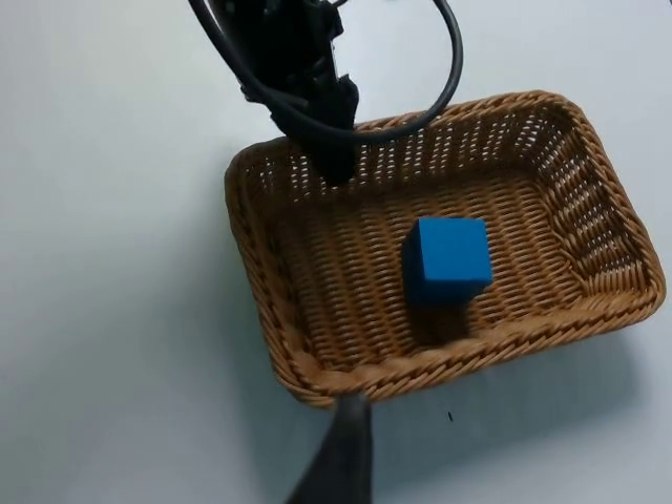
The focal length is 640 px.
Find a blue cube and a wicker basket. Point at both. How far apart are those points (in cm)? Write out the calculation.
Blue cube: at (449, 257), depth ≈ 44.6 cm
Wicker basket: at (315, 347), depth ≈ 46.5 cm
Gap in the image plane ≈ 11.4 cm
Depth gap = 46.5 - 44.6 = 1.9 cm
Distance = √(gap in the image plane² + depth gap²) = √(11.4² + 1.9²) = 11.6 cm
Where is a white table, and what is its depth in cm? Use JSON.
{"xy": [105, 210], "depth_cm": 48.4}
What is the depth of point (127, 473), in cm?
42.0
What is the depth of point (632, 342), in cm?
51.9
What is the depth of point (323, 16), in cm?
36.8
